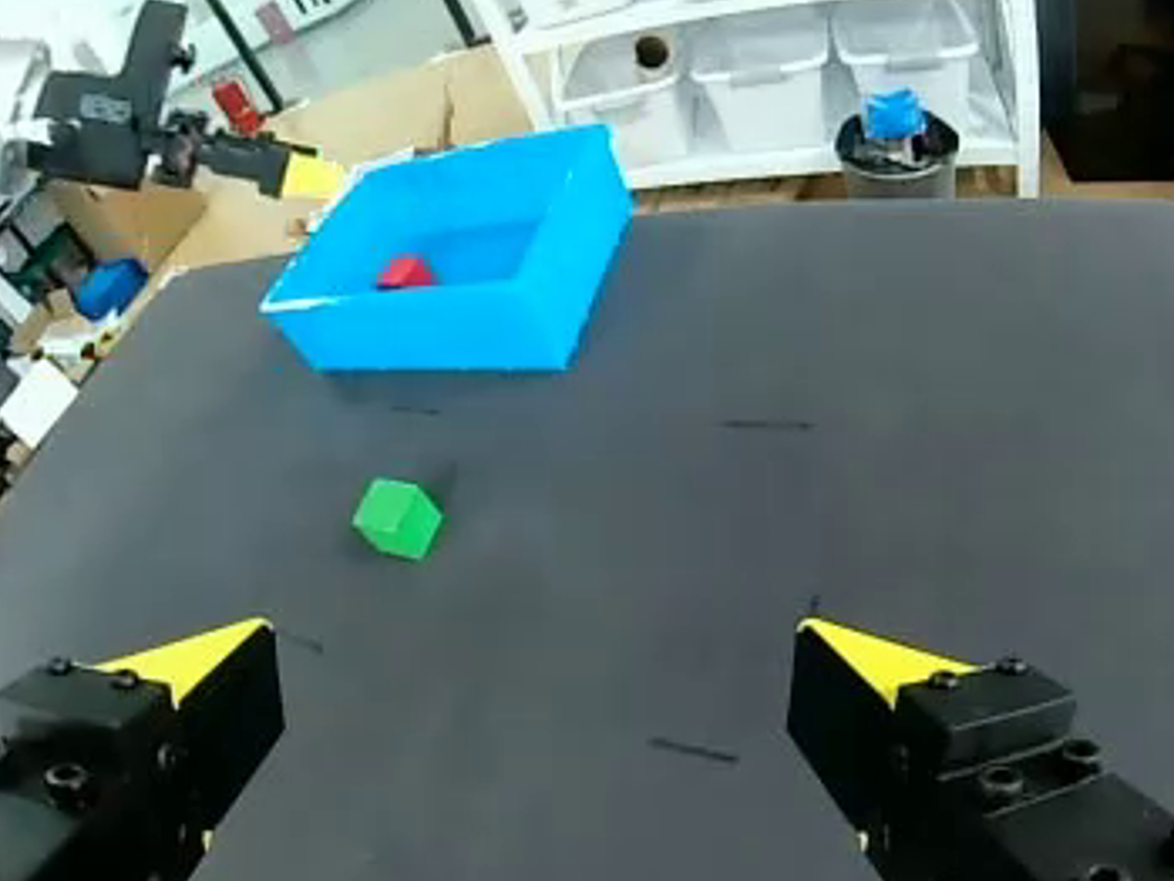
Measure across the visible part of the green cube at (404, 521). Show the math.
True size ≈ 4.3 cm
Opposite edges: (364, 501), (436, 537)
Size in pixels = √((436 - 364)² + (537 - 501)²) = 80 px
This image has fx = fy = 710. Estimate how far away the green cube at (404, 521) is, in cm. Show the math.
Depth = focal length × true size / size in pixels = 710 × 4.3 / 80 = 38.2 cm
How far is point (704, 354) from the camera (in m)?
0.39
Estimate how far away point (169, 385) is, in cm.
60.9
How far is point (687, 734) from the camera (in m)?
0.25
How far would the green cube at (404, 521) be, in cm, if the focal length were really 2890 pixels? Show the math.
Depth = focal length × true size / size in pixels = 2890 × 4.3 / 80 = 155.3 cm
